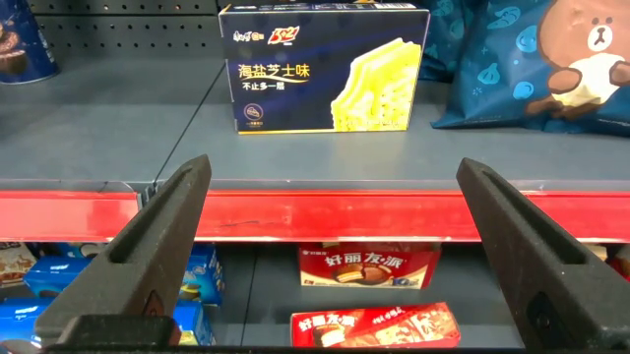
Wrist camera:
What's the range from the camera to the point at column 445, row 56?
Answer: around 0.378 metres
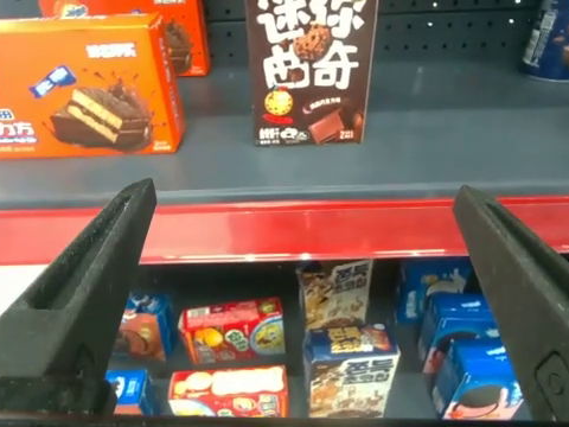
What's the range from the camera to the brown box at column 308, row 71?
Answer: around 0.285 metres
